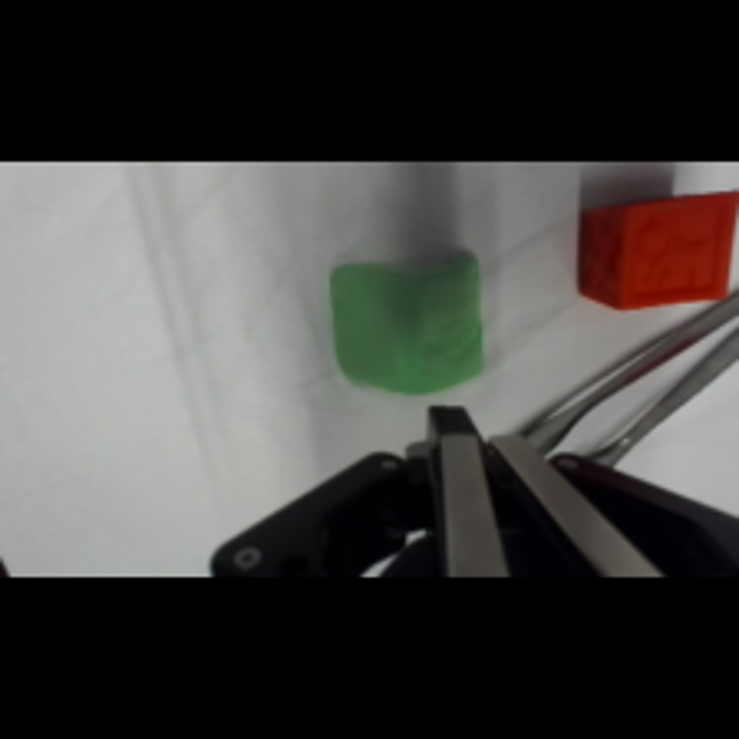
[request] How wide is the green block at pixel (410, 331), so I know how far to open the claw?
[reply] Around 9.4 centimetres
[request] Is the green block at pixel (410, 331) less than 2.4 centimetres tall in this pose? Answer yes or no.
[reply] No
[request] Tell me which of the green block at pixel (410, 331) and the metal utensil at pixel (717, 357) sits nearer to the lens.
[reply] The green block
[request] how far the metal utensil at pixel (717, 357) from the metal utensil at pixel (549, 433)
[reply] Around 12.3 centimetres
